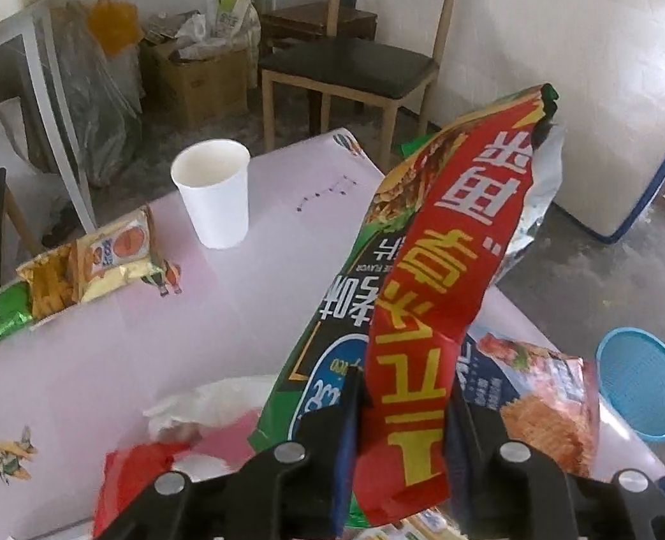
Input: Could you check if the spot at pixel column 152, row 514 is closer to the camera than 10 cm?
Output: Yes
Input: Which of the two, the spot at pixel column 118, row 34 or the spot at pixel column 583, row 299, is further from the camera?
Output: The spot at pixel column 118, row 34
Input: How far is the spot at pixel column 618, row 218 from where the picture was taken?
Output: 99.7 cm
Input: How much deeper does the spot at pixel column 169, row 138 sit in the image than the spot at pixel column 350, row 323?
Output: 122.4 cm
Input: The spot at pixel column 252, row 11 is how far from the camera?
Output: 140.5 cm
